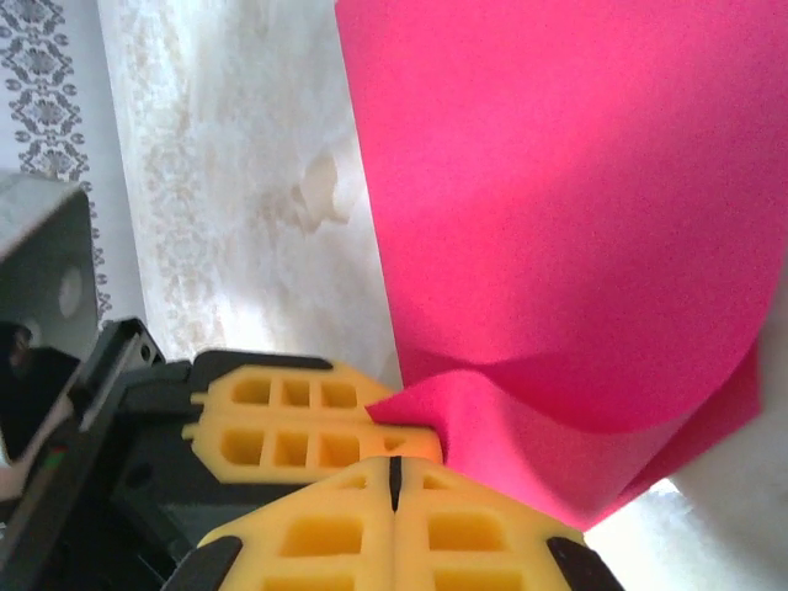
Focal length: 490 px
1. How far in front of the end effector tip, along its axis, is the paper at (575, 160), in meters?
Approximately 0.026m
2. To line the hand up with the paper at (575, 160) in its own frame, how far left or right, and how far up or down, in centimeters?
Right 3.4cm, then up 5.6cm
